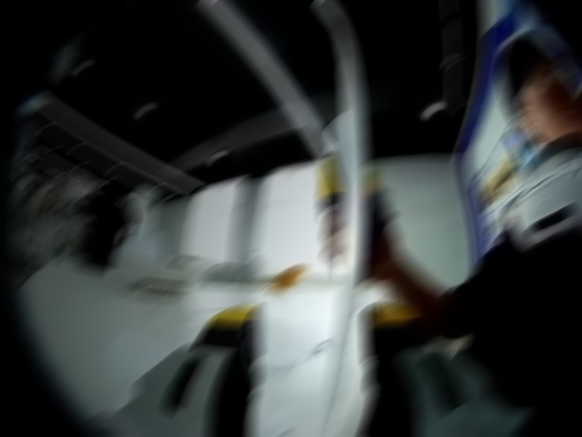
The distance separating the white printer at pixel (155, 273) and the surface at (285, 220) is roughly 2.55 m.
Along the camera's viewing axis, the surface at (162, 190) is 4.49 m out.
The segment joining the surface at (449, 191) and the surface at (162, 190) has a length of 6.76 m.
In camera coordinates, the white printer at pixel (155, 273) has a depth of 0.63 m.
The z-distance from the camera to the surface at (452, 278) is 1.84 m.
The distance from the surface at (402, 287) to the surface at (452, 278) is 2.41 m.
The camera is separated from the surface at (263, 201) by 3.43 m.
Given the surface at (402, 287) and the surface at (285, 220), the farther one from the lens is the surface at (285, 220).
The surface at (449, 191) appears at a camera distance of 2.17 m.
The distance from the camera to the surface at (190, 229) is 4.24 m.
